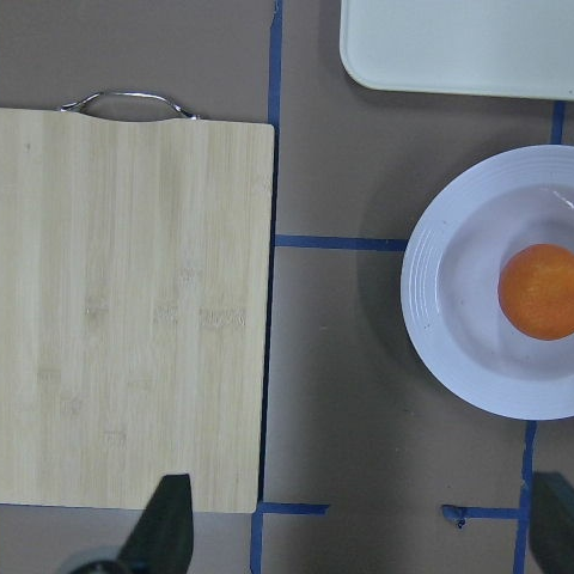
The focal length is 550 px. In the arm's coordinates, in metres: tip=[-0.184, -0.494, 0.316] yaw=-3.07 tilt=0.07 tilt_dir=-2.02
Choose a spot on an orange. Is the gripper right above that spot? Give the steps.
Orange: at (547, 286)
Going straight down, the gripper lands at: (317, 336)
Gap right in the picture ≈ 0.173 m
Gap up in the picture ≈ 0.043 m
Picture right, in the arm's axes = (cos(yaw), sin(yaw)) = (cos(-3.07), sin(-3.07)) = (-0.997, -0.072)
Picture up, in the arm's axes = (-sin(yaw), cos(yaw)) = (0.072, -0.997)
Move = gap right * picture right + gap up * picture up = 0.173 * (-0.997, -0.072) + 0.043 * (0.072, -0.997) = (-0.169, -0.055) m
New position = tip + move = (-0.184, -0.494) + (-0.169, -0.055) = (-0.353, -0.549) m
Distance to move = sqrt((-0.169)^2 + (-0.055)^2) = 0.178 m
Lined up (within 0.02 m)? 0.178 >= 0.02, so no
